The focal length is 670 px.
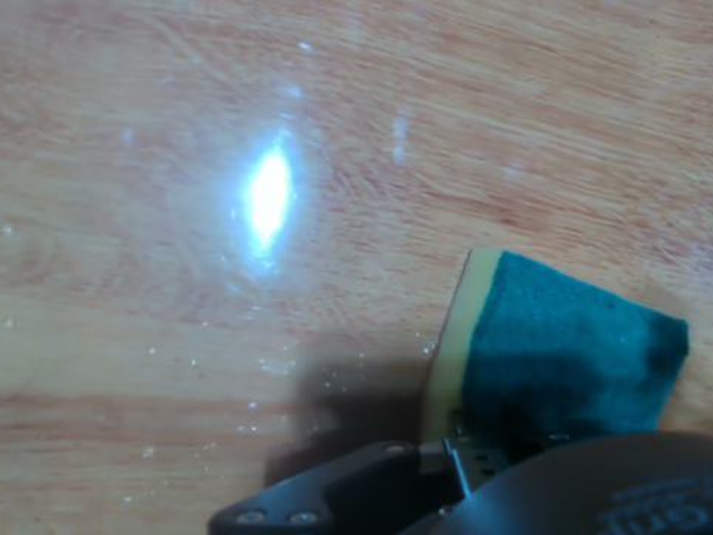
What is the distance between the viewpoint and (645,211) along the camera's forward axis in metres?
0.244

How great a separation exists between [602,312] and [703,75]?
99mm

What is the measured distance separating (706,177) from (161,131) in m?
0.196

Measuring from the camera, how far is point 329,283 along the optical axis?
9.17 inches

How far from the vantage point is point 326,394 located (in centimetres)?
23.3

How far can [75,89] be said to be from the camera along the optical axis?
226 millimetres

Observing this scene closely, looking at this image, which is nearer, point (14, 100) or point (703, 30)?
point (14, 100)

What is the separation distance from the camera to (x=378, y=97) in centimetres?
23.5

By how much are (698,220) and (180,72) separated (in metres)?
0.192

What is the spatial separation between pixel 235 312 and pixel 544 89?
0.135 metres

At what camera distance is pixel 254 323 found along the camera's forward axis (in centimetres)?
23.1

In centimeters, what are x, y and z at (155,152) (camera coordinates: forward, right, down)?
(22.8, -6.7, -3.9)

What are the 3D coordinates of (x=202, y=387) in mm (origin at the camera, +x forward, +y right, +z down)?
(229, -52, 40)

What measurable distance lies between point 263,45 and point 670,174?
0.503 feet

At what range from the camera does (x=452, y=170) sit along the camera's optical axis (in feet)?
0.778

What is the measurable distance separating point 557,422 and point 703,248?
8.9cm

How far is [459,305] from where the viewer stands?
23.1 cm

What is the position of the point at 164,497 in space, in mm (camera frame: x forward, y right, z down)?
(228, -64, 77)

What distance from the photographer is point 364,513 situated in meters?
0.120
